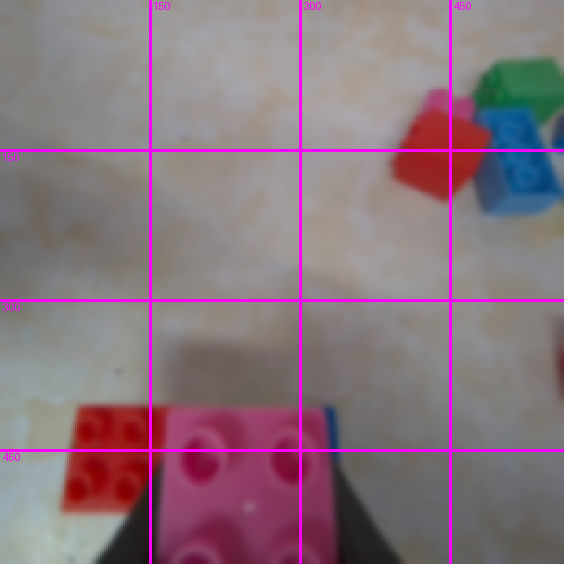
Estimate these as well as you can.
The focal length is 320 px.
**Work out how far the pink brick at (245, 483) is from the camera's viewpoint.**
About 0.06 metres.

